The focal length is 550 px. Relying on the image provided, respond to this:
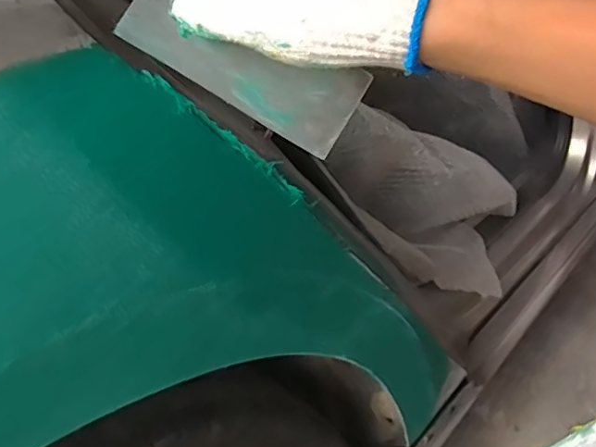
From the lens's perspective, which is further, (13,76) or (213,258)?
(213,258)

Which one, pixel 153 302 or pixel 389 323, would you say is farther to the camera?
pixel 389 323

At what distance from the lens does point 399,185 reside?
801 millimetres

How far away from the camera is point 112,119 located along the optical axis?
33.6 cm

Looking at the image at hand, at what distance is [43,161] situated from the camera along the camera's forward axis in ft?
1.025

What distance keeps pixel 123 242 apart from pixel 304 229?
5.76 inches

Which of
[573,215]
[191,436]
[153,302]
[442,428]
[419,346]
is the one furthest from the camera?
[573,215]

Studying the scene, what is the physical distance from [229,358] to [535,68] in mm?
285

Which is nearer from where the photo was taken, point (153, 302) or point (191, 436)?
point (153, 302)

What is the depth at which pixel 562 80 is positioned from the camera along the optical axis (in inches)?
8.87

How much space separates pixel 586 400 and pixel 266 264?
1.000 meters

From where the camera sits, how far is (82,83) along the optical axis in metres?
0.330

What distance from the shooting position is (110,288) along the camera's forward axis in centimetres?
33.3

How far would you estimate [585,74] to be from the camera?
218 millimetres

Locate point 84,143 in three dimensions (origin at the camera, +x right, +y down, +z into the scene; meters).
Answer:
(-0.120, -0.046, 0.325)

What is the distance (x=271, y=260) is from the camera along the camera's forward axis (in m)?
0.413

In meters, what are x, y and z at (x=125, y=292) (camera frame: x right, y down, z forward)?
(-0.099, 0.039, 0.339)

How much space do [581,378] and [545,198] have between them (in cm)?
41.3

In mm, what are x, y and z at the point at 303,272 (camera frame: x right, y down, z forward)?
(5, 38, 441)

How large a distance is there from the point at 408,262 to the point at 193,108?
53.0cm

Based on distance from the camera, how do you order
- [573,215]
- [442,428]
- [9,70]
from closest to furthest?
1. [9,70]
2. [442,428]
3. [573,215]

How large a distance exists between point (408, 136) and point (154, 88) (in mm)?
475

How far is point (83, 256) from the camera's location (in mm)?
322
